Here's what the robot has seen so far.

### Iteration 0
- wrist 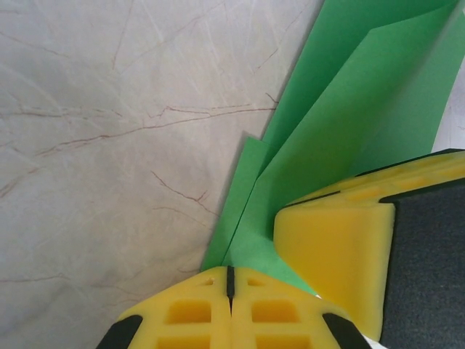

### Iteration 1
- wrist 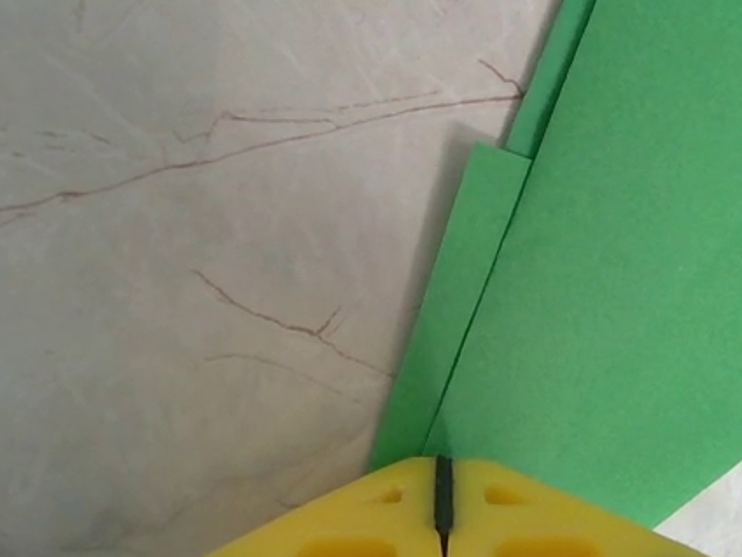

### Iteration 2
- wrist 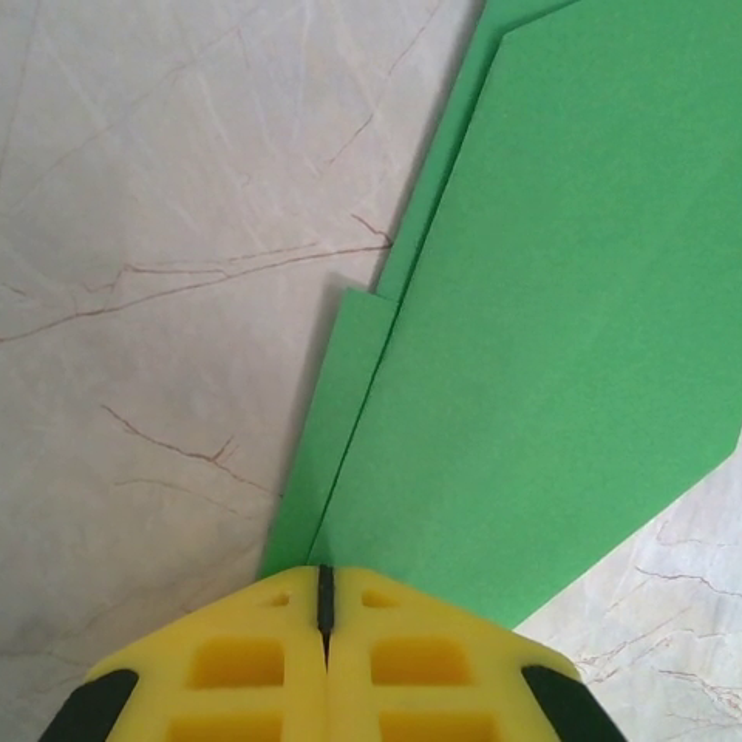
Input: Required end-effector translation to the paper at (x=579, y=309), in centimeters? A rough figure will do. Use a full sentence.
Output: You'd move 4 cm to the right, 4 cm up and 3 cm forward.
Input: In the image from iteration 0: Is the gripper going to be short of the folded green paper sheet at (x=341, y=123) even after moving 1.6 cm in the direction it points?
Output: yes
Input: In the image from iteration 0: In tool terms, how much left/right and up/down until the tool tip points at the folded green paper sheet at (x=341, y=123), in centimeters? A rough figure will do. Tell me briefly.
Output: 4 cm to the right and 4 cm up, roughly.
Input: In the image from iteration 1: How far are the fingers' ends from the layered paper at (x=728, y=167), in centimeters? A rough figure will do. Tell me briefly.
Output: Distance is 7 cm.
